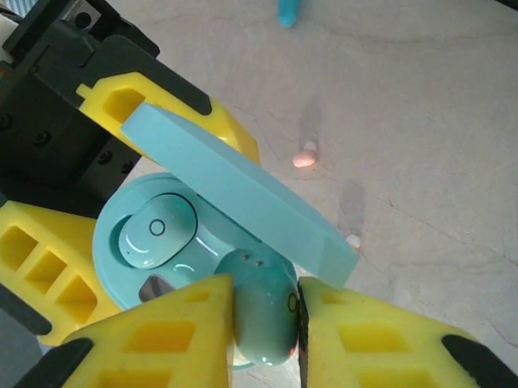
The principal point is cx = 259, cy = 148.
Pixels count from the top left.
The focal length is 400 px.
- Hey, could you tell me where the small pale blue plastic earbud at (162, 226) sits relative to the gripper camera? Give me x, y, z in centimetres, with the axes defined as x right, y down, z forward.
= (-2.5, 2.0, 10.0)
